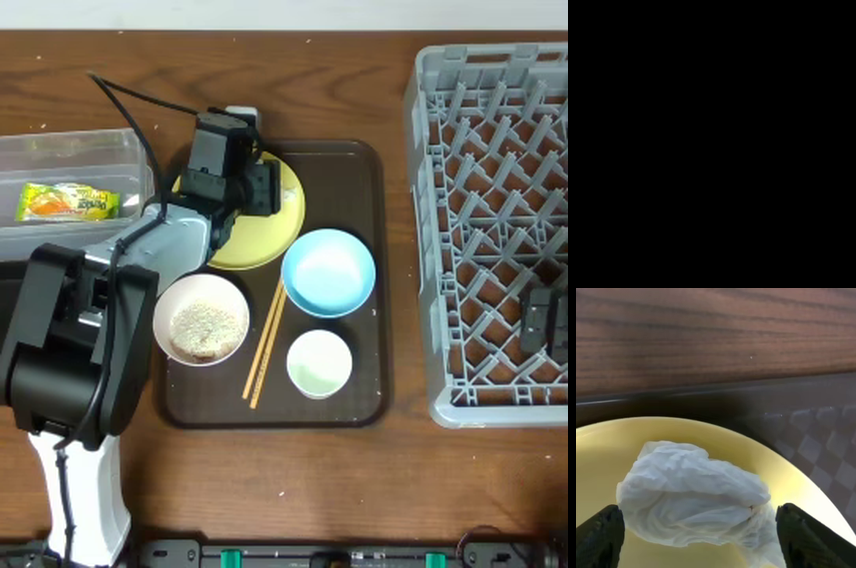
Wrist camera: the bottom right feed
the crumpled white tissue at (689, 493) lateral offset from jaws: Left: 0.2 cm.
